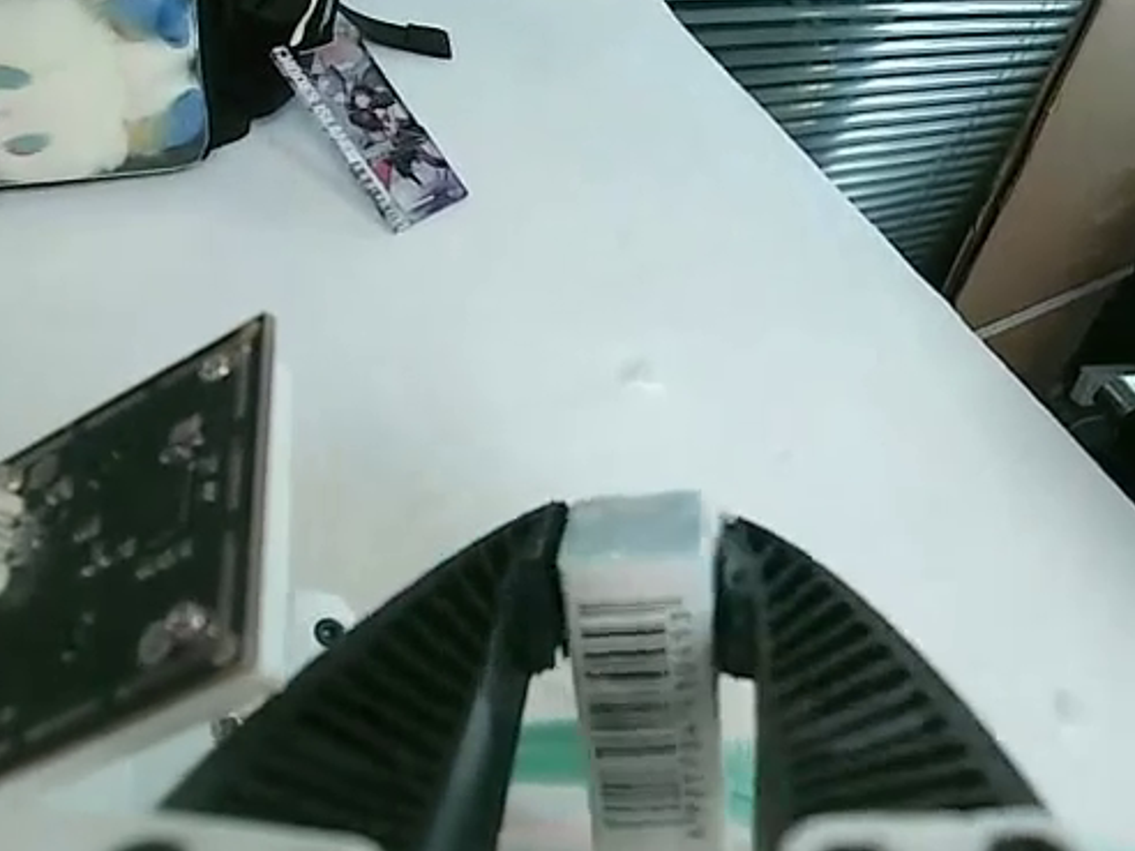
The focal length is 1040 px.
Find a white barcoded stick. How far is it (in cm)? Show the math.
Location: (642, 713)
Edges: (579, 713), (717, 707)
Apparent size = √((717 - 579)² + (713 - 707)²) = 138 px
Real size ≈ 1.7 cm
Depth = focal length · real size / apparent size = 1040 · 1.7 / 138 = 12.8 cm
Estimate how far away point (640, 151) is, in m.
0.594
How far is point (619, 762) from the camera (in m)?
0.132
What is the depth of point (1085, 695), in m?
0.432
